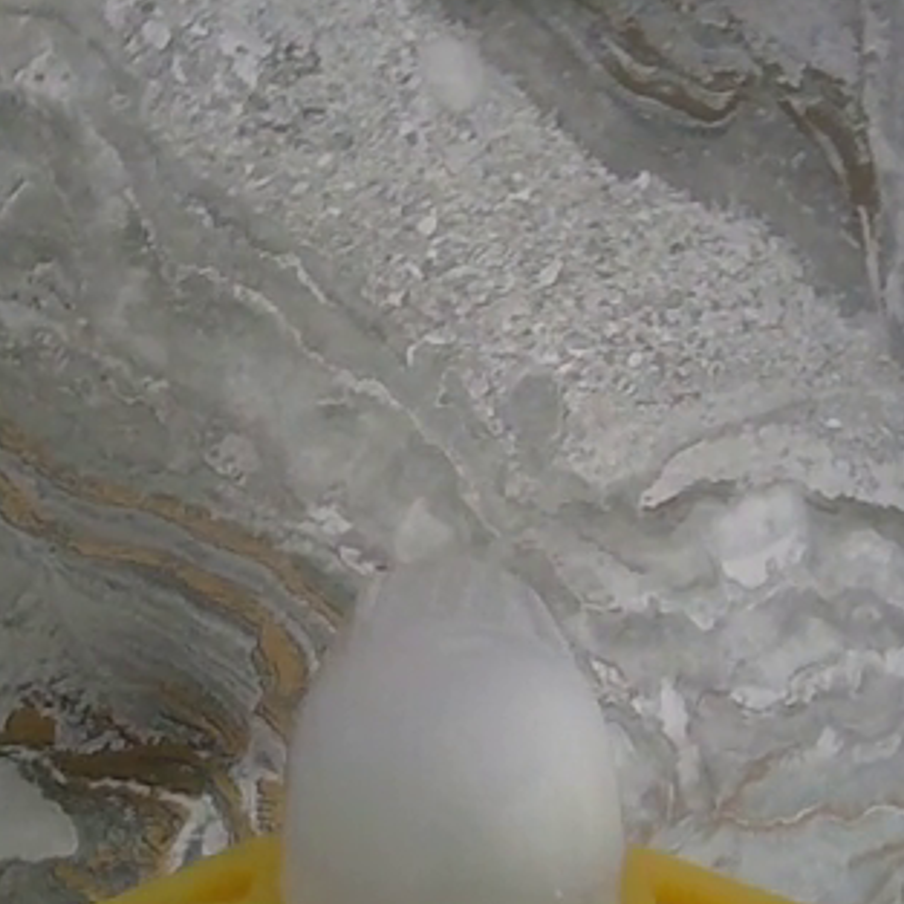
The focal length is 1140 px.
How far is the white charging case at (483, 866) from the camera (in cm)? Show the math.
Real size: about 2.1 cm
Opposite edges: (284, 866), (619, 866)
Size in the image = 619 - 284 = 335 px
Distance = focal length * real size / size in the image = 1140 * 2.1 / 335 = 7.1 cm
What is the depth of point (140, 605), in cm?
13.8
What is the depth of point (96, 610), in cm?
13.5
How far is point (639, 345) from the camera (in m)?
0.188
